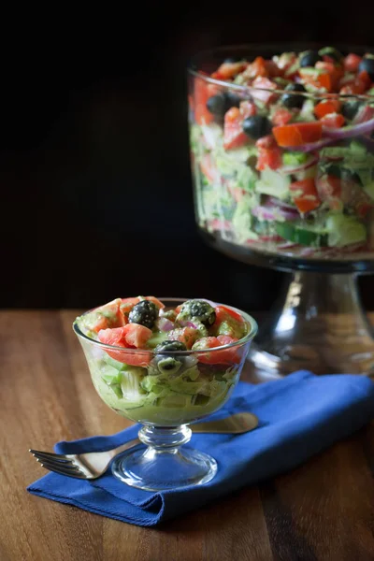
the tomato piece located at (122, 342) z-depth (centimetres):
84.9
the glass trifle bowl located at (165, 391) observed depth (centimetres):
83.5
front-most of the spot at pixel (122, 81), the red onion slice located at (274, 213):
red onion slice located at (274, 213)
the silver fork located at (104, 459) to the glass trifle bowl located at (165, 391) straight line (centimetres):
7.6
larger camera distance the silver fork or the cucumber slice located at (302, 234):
cucumber slice
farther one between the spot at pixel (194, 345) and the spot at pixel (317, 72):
spot at pixel (317, 72)
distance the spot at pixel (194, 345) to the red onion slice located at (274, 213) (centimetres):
20.7
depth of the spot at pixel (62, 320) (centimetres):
116.0
